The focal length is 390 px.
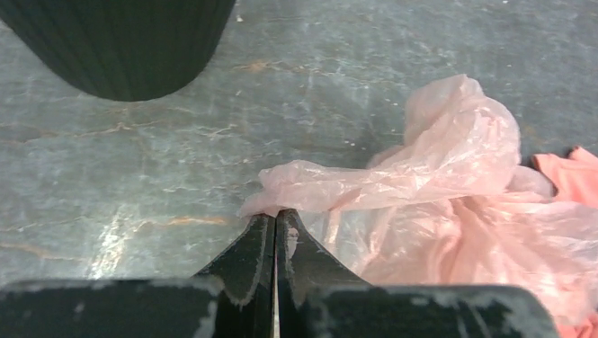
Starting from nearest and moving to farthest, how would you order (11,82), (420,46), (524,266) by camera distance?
(524,266) → (11,82) → (420,46)

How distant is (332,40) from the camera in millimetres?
448

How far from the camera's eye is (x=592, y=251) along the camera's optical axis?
253 millimetres

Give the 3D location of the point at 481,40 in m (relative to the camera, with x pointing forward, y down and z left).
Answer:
(0.519, -0.171, -0.241)

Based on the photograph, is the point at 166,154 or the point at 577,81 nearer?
the point at 166,154

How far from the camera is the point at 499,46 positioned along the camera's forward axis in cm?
52.8

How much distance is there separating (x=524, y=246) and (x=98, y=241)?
33.2 centimetres

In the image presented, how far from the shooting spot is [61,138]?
13.44 inches

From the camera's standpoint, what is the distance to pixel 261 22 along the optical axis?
1.390ft

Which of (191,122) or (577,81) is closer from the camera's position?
(191,122)

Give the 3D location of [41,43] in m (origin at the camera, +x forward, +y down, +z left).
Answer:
(0.247, -0.083, 0.171)

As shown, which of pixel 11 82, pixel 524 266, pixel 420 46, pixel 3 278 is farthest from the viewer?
pixel 420 46

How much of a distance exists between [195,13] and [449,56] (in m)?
0.37

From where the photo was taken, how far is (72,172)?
340mm

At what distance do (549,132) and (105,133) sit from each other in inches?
21.38

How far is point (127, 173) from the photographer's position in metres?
0.35

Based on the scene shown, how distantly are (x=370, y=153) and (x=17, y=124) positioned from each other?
34.9 cm

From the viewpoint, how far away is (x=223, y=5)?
0.27 meters

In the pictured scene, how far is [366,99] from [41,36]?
0.32m

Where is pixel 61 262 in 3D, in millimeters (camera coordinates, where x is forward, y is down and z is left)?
(326, 80, 205)

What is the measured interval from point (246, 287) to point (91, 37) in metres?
0.21

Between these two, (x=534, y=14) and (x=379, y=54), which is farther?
(x=534, y=14)

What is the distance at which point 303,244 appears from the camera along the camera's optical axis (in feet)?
0.33
